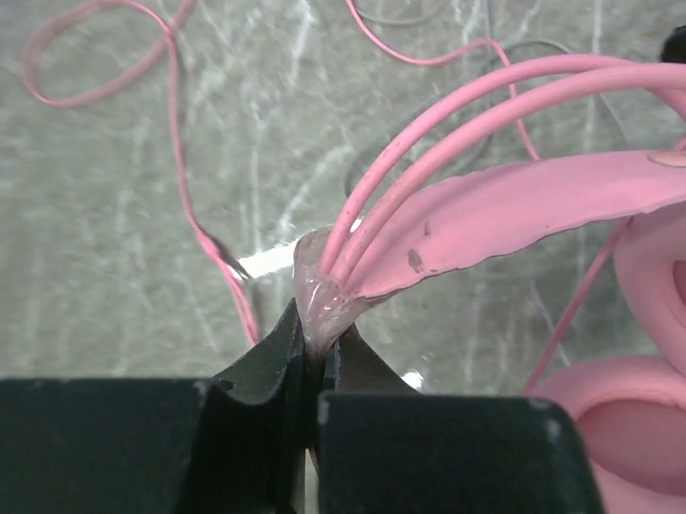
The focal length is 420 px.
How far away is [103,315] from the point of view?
41.6cm

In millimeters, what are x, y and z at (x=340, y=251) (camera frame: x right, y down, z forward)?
(0, -2, 105)

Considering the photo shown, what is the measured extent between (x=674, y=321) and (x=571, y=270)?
0.639 ft

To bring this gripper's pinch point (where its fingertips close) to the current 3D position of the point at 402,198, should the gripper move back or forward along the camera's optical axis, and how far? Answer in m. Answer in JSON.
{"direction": "back", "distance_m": 0.050}

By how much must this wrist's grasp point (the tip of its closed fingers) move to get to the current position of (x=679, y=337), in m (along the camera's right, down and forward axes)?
(0.141, 0.014, 0.017)

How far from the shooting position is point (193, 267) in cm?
40.1

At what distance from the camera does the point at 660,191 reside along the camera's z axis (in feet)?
0.30

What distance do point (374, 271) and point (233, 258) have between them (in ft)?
1.03

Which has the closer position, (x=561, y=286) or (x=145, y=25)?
(x=561, y=286)

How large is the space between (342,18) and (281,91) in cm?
8.7

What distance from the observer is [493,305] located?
0.36 metres

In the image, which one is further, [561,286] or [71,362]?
[71,362]

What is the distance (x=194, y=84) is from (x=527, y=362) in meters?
0.40

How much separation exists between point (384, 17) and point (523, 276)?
26.2cm

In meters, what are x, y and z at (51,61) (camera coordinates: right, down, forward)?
(-0.302, -0.207, 0.433)

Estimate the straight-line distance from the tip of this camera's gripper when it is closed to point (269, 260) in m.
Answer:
0.25

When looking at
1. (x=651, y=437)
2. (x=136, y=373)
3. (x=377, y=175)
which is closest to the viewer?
(x=377, y=175)

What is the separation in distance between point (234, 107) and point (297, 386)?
377 mm

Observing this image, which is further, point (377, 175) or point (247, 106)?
point (247, 106)

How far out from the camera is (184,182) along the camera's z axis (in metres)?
0.41

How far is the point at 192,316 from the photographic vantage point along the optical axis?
0.40 metres

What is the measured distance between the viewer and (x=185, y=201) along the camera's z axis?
40.3cm

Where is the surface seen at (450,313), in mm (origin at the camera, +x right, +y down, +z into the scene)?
(94, 46, 362)

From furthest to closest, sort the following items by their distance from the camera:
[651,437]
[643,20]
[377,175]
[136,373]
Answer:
1. [136,373]
2. [643,20]
3. [651,437]
4. [377,175]

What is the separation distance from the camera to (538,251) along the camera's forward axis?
351 mm

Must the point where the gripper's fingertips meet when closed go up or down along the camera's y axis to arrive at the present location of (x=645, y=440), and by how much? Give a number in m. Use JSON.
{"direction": "down", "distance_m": 0.062}

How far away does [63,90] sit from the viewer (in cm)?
43.0
